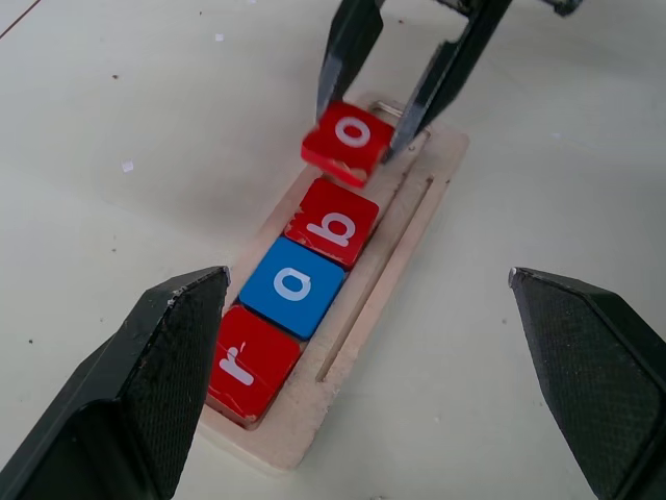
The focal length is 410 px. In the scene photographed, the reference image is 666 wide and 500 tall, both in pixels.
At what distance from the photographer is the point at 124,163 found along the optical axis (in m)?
0.18

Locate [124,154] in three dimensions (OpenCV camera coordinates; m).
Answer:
(-0.093, -0.043, 0.182)

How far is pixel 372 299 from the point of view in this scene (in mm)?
158

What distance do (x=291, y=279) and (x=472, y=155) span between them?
0.10 metres

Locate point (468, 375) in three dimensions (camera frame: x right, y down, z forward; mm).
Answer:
(51, 46, 152)

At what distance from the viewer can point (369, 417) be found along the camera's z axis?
14.2cm

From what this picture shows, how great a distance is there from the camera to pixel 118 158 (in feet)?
0.59

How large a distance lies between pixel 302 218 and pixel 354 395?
0.07 metres

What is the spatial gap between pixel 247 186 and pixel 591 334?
0.473 ft

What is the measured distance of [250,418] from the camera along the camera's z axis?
13.4 cm

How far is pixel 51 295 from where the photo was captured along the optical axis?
155mm

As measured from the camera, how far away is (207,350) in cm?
8.7

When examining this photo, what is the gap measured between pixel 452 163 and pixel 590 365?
0.13 metres

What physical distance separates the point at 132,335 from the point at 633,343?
79 mm

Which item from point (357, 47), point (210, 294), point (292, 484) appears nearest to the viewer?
point (210, 294)

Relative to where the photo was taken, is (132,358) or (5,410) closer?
(132,358)

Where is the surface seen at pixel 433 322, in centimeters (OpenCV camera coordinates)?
(3.9, 2.7, 15.8)

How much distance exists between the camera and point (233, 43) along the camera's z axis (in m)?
0.21

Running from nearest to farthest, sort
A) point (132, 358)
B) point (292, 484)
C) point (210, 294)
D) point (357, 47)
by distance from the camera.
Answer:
point (132, 358) → point (210, 294) → point (292, 484) → point (357, 47)

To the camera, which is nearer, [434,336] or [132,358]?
[132,358]

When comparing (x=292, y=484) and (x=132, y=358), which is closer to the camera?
(x=132, y=358)

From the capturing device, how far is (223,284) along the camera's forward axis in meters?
0.10

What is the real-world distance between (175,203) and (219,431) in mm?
95
